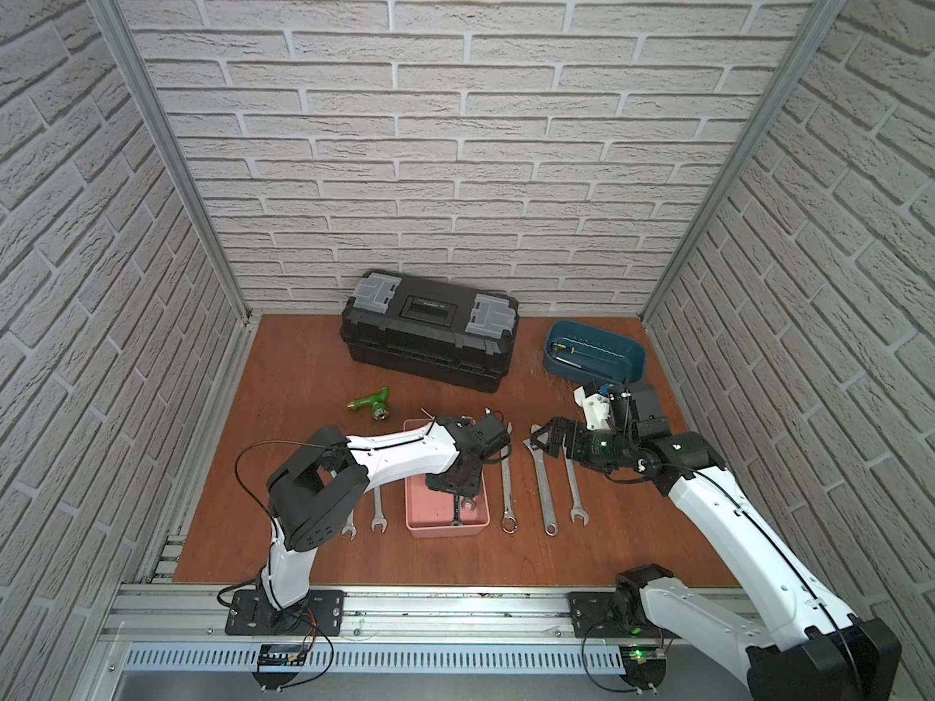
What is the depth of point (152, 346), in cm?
85.2
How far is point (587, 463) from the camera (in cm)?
69.3
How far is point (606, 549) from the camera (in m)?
0.836
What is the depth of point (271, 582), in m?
0.610
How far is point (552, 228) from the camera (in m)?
1.059
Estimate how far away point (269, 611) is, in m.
0.633
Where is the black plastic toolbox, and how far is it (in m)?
(394, 323), 0.972 m
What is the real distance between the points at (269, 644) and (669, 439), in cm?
72.4
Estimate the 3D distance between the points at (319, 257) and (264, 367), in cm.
32.3
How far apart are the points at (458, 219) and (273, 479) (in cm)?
76.0
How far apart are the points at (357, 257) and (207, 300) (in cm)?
39.7
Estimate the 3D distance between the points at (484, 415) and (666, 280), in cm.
74.3
